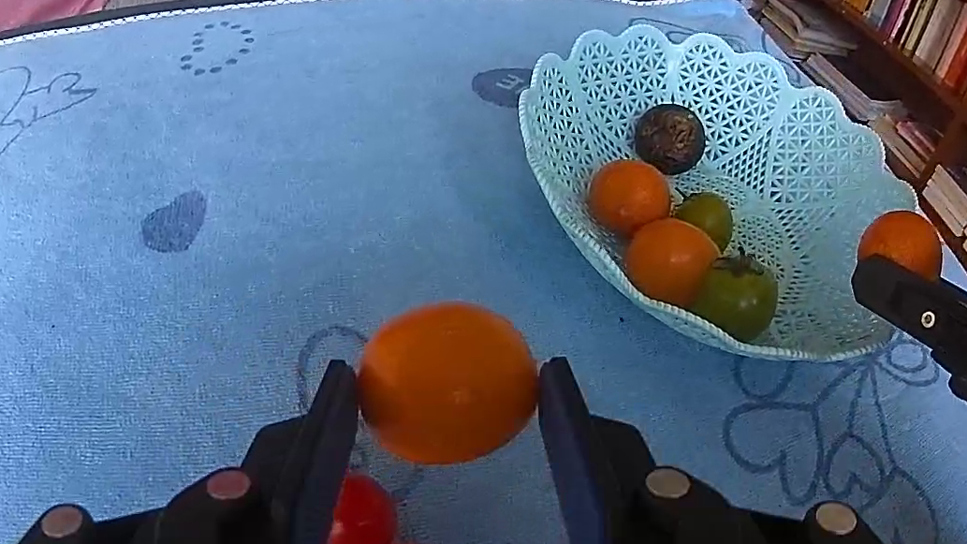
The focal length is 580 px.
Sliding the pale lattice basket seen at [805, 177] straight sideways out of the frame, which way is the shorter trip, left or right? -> Right
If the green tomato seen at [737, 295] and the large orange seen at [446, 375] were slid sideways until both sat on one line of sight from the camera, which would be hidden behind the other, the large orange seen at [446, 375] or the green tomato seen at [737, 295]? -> The green tomato
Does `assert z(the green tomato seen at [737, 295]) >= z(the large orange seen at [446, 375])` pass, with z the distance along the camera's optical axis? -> Yes
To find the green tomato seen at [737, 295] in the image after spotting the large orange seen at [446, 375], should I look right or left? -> Right
